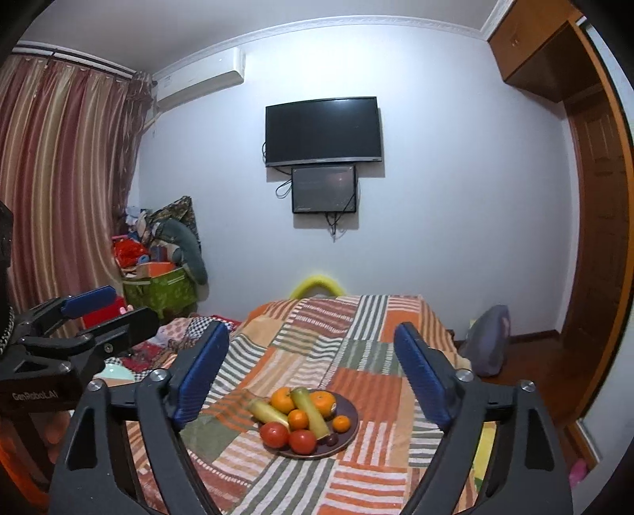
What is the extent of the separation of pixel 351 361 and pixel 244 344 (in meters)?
0.303

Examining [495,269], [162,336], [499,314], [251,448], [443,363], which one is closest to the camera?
[443,363]

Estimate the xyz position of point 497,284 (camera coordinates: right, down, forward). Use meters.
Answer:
(1.307, 0.154, 1.336)

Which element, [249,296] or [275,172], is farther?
[249,296]

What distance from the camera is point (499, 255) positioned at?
4.254ft

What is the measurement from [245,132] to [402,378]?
1.696 m

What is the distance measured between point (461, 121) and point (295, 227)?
1.354 m

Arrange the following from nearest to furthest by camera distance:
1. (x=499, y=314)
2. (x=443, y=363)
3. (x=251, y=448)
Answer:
(x=443, y=363)
(x=251, y=448)
(x=499, y=314)

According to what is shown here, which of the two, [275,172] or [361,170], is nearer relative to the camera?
[361,170]

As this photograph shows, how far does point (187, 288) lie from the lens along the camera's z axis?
1.682m

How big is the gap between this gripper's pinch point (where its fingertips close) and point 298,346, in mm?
586

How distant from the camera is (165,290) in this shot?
1.457m

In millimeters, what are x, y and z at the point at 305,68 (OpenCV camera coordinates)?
(-32, -1358, 1322)

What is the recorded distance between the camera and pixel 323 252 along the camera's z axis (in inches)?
61.52

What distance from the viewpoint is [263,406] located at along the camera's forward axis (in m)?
0.400

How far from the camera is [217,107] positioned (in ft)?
4.955

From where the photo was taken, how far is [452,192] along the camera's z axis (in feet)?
4.274

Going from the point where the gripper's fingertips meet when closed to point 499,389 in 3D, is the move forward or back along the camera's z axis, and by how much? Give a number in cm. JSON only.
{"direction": "back", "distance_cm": 6.4}

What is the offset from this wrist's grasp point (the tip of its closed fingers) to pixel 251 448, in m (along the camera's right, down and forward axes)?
(-0.104, 0.290, 0.200)

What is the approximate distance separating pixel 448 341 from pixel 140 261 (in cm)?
185.3

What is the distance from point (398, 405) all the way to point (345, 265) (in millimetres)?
1156

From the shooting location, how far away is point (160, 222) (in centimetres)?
156.8

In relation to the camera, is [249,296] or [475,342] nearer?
[475,342]

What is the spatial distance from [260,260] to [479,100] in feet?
6.428

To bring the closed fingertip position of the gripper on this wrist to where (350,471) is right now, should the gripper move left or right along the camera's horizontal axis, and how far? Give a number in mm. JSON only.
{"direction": "right", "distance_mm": 62}

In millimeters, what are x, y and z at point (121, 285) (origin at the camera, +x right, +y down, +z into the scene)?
(-1401, 170, 1423)

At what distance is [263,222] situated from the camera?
1608mm
